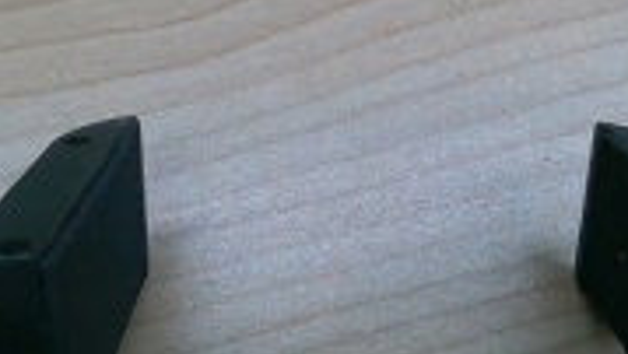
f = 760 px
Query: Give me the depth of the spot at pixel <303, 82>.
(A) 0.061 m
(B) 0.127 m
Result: B
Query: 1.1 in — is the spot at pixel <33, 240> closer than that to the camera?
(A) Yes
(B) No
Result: B
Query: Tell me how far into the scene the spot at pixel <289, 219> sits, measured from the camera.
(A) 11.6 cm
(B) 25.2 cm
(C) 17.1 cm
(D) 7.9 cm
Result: A
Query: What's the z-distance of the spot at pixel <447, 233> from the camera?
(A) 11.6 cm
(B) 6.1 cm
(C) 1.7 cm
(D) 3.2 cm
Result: A
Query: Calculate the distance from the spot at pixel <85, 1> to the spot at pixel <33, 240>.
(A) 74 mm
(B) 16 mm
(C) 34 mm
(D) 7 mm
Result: A
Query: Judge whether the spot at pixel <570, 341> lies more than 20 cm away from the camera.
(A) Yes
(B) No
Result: B
